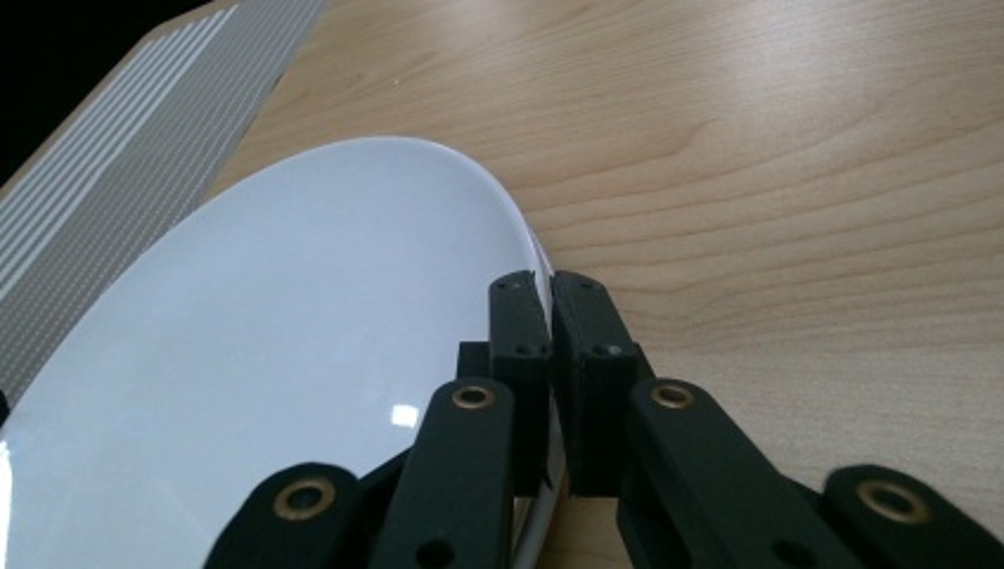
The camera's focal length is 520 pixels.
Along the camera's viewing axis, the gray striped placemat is 38cm out.
